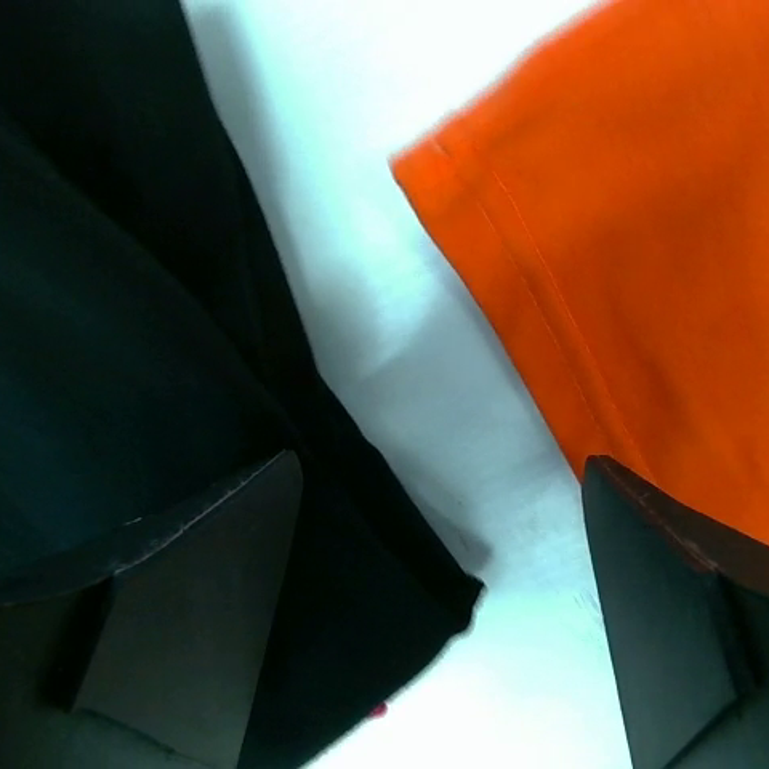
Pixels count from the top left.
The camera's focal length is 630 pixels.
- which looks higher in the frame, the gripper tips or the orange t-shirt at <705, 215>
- the orange t-shirt at <705, 215>
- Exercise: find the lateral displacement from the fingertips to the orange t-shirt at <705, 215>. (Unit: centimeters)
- right by 5.7 centimeters
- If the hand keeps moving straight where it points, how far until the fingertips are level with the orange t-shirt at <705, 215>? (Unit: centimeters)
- 3.3 centimeters
